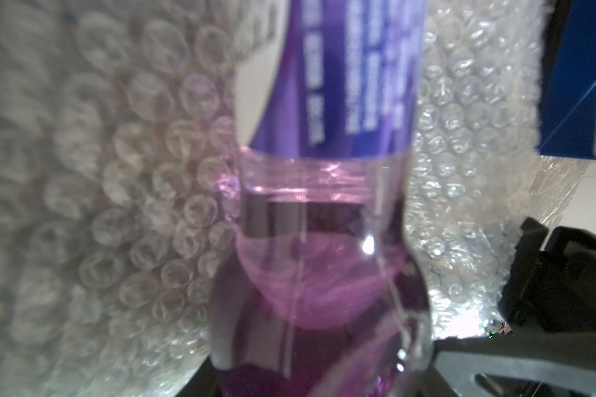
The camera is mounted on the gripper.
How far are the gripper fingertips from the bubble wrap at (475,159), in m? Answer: 0.109m
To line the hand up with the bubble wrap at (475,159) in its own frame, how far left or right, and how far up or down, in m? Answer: right: 0.082m, then up: 0.053m
